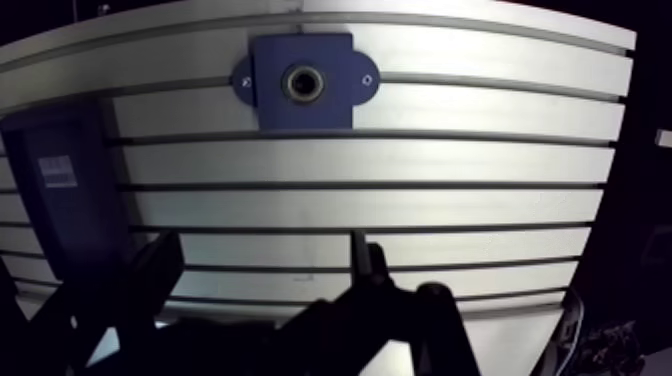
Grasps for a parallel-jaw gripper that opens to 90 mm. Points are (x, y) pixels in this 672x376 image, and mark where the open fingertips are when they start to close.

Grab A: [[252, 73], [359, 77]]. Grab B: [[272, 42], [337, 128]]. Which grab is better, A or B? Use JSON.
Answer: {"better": "A", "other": "finger_hits_object"}

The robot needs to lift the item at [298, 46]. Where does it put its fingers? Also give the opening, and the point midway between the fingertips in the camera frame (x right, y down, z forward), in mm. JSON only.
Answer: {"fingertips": [[250, 79], [361, 78]], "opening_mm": 90, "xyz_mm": [-21, -96, 296]}

